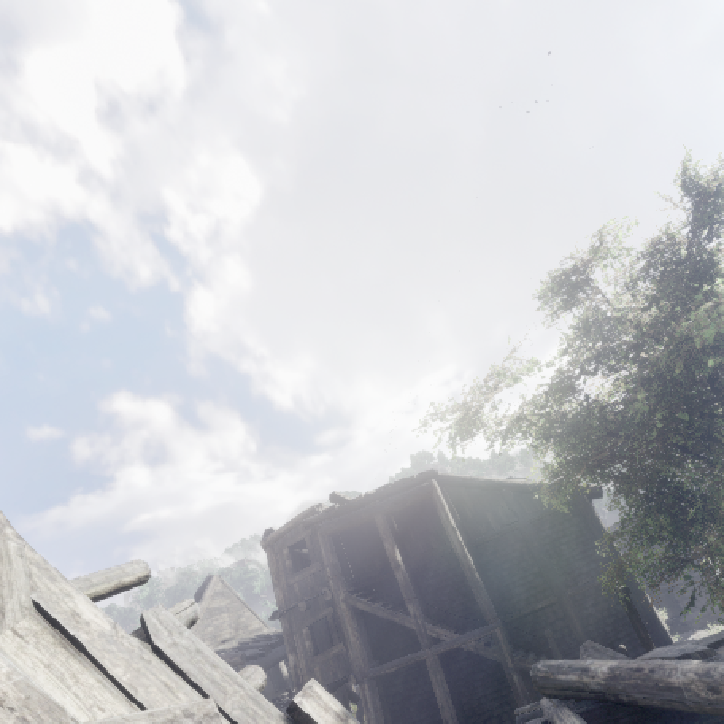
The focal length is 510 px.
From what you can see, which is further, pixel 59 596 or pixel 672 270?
pixel 672 270

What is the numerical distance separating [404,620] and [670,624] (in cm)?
1790

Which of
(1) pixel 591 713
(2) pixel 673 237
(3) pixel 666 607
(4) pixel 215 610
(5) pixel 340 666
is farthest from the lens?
(3) pixel 666 607

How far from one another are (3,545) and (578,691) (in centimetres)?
601

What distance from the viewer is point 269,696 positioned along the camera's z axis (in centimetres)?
2365

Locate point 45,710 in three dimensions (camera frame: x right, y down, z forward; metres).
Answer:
(-1.69, 1.90, 2.76)

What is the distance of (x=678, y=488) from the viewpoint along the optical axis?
492 inches

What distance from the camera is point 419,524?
65.9ft

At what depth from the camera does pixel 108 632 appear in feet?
11.7

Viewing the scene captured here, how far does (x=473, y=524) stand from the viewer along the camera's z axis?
64.4 feet

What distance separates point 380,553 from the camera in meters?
20.0

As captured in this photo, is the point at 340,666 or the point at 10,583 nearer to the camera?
the point at 10,583

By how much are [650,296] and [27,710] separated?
12.3 m

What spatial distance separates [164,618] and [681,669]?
4.81 m

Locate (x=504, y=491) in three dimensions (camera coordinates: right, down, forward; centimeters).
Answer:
(576, 530, 1977)

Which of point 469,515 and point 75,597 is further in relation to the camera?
point 469,515

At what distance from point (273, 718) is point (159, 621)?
1125 mm

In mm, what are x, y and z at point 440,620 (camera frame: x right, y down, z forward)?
(3012, 9774, 18423)

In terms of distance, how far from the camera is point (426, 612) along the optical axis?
18.6m

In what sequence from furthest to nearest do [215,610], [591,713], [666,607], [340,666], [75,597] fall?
[666,607]
[215,610]
[340,666]
[591,713]
[75,597]

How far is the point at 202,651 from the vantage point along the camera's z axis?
3826 mm

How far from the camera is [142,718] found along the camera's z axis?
301cm

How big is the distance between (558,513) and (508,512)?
1864 mm
